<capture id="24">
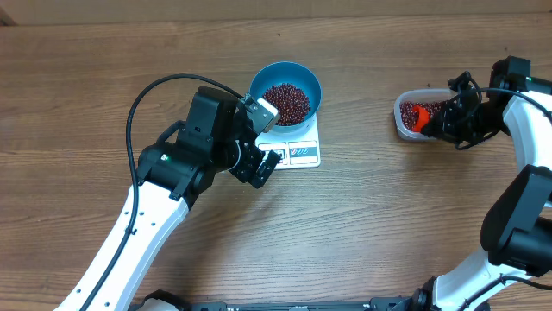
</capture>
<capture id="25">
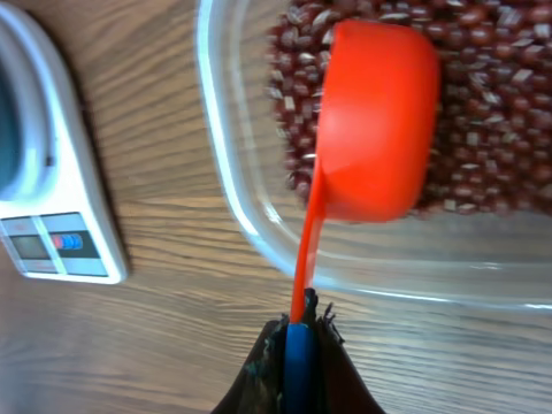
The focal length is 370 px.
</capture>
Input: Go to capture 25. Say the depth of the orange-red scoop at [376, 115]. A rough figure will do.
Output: It's roughly 10 centimeters from the lens.
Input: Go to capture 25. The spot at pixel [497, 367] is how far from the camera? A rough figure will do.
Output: 17 centimeters from the camera.
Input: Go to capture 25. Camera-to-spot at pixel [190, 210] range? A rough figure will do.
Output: Its depth is about 25 centimeters.
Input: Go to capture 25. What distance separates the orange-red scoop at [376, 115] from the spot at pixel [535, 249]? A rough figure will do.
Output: ~10 centimeters
